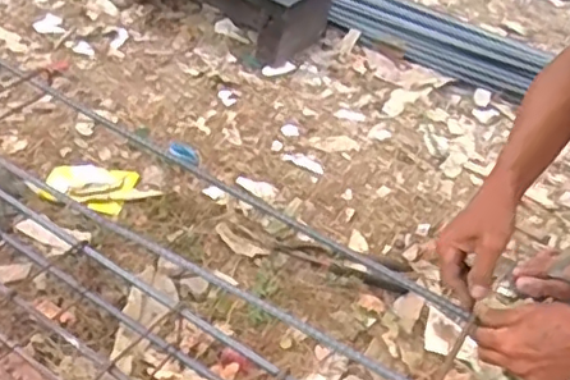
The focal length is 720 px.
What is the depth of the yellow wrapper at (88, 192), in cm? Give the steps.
Endpoints: (47, 175), (136, 190)
Real span ≈ 15.2 cm
Apparent span = √((136 − 47)² + (190 − 175)²) = 90 px
Depth = focal length × real span / apparent span = 720 × 15.2 / 90 = 121.6 cm
